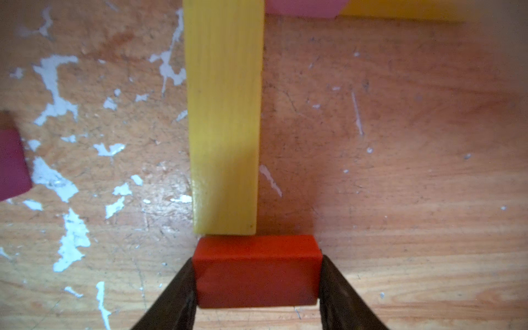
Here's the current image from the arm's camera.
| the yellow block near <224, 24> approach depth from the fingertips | 2.1 centimetres |
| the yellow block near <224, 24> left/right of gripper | left |
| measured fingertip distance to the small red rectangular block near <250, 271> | 1.2 centimetres |
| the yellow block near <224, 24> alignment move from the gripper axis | left: 1.4 centimetres / up: 10.0 centimetres |
